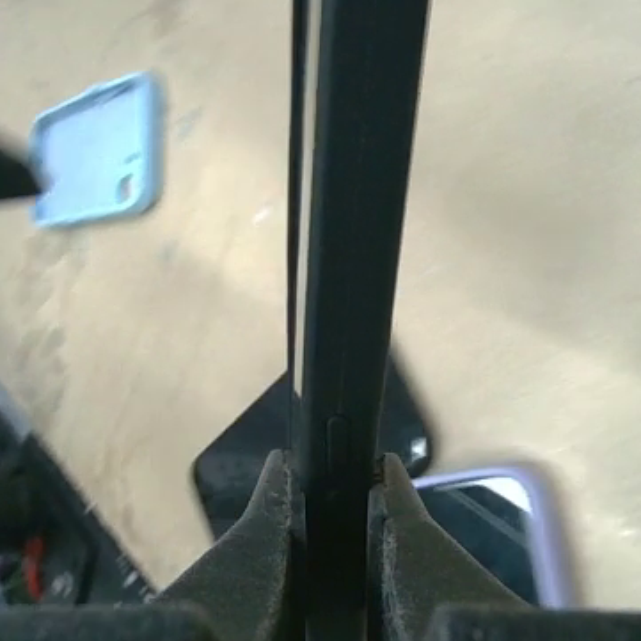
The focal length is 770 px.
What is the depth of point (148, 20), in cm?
43.2
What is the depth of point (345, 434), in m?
0.10
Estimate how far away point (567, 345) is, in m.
0.25
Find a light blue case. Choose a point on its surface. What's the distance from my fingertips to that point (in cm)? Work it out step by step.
Where the fingertips would meet: pixel (339, 468), depth ≈ 15.0 cm
Light blue case: pixel (96, 137), depth ≈ 47.2 cm
Ahead = object depth - fingertip depth = 47.2 - 15.0 = 32.2 cm
Right of the fingertips ≈ -15.3 cm
Down from the fingertips ≈ -17.0 cm
Straight-line distance = sqrt(ahead^2 + right^2 + down^2) = sqrt(32.2^2 + (-15.3)^2 + (-17.0)^2) = 39.5 cm
